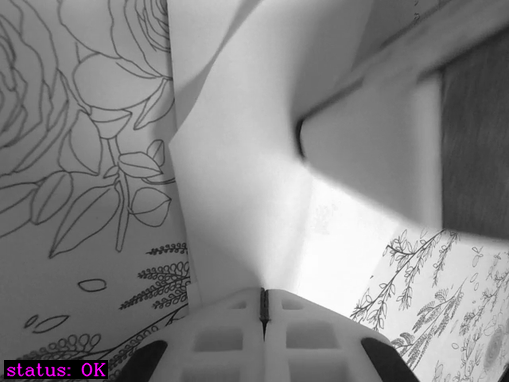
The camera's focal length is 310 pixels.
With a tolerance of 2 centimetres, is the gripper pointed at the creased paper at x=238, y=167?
No.
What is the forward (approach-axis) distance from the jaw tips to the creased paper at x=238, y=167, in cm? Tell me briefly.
Around 0.7 centimetres to go.
